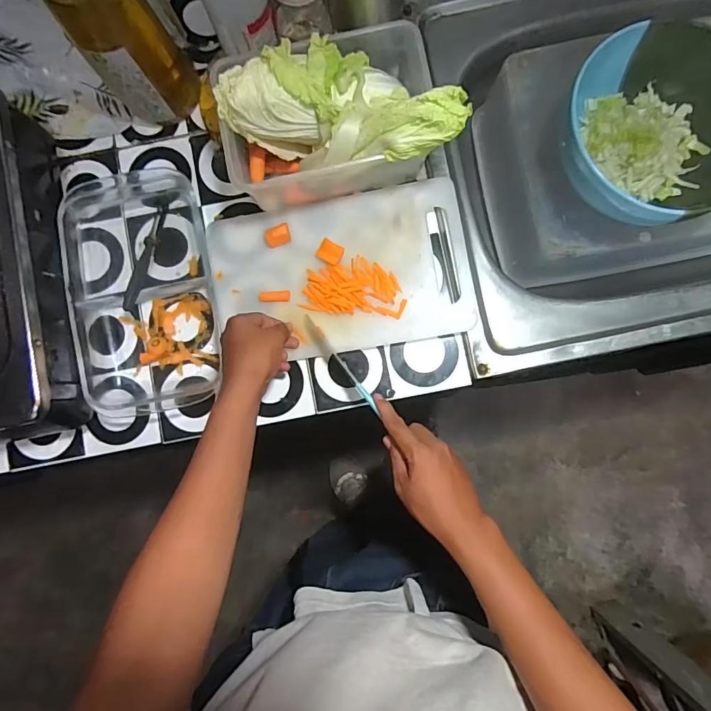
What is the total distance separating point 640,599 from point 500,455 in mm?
546

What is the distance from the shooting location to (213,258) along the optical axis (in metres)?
0.566

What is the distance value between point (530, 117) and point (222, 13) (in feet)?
1.211

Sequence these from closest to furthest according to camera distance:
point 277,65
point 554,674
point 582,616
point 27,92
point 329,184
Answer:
point 554,674 < point 277,65 < point 329,184 < point 27,92 < point 582,616

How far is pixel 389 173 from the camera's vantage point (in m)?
0.559

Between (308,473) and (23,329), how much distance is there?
3.088ft

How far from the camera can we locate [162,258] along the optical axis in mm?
561

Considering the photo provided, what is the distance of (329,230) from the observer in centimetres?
55.3

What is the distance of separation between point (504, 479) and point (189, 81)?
121.0 cm

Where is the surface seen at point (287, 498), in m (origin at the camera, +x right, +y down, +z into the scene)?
(-0.196, 0.414, 1.278)

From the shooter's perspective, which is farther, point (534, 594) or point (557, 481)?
point (557, 481)

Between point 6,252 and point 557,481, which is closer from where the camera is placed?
point 6,252

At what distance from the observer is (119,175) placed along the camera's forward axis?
0.578 m

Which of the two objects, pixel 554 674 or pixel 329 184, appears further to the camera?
pixel 329 184

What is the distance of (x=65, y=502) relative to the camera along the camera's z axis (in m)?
1.348

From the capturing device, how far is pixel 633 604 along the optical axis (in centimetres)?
124.2

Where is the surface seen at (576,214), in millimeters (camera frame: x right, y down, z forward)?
(264, -168, 524)

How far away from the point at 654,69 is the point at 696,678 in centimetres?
110.4

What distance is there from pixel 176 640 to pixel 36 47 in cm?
66.5

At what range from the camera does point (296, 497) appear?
4.192 ft

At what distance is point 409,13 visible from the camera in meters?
0.567

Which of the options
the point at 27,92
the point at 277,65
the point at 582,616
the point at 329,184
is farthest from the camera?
the point at 582,616

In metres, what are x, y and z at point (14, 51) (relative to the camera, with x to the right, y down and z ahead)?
(-0.413, -0.368, 0.530)
